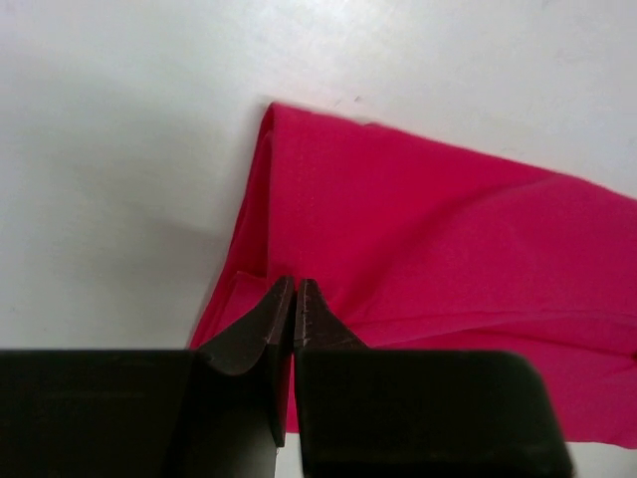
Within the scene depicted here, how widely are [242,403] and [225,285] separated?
0.540 feet

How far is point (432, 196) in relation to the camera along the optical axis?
0.222m

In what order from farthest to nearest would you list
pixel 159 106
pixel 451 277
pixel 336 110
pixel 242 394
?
pixel 451 277 > pixel 336 110 > pixel 159 106 > pixel 242 394

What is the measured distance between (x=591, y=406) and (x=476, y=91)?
0.322 metres

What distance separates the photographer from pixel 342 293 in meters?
0.229

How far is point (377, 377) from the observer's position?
0.033 meters

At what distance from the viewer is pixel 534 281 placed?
26.4 centimetres

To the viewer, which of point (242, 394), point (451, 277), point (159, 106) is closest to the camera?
point (242, 394)

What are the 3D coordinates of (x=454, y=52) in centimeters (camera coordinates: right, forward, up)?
(7.2, 19.4, 9.6)

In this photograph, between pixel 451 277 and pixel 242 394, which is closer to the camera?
pixel 242 394

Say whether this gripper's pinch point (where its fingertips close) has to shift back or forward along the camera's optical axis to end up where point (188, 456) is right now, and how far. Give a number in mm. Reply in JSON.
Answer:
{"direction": "back", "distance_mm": 108}

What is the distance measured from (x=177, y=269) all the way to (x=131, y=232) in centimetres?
3.0

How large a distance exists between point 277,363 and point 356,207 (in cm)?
13.2

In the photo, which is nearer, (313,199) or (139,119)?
(139,119)

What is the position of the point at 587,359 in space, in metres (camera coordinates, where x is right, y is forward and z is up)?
(0.229, 0.319, -0.097)

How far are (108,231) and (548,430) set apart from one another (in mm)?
199

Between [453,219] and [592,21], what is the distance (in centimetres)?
12.5

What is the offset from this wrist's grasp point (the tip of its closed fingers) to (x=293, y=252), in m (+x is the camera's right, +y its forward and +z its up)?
(-0.004, 0.060, 0.012)

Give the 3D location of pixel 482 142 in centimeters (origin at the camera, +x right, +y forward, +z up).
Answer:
(9.7, 22.0, 5.7)

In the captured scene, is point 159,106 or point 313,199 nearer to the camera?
point 159,106

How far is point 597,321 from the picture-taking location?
0.301m

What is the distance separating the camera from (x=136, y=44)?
0.160 meters

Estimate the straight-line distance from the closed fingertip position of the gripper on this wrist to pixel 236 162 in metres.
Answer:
0.076

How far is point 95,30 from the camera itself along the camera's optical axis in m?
0.154

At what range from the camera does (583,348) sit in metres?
0.314

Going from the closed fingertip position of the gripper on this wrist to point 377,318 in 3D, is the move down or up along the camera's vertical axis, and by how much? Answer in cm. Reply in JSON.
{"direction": "down", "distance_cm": 2.9}

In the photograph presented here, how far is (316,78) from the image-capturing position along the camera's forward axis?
0.183m
